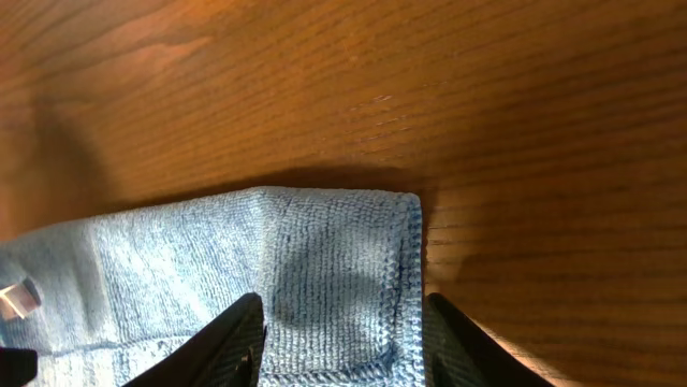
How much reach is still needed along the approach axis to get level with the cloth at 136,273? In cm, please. 6.2 cm
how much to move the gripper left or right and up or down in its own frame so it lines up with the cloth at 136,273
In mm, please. left: 98 mm and down: 33 mm
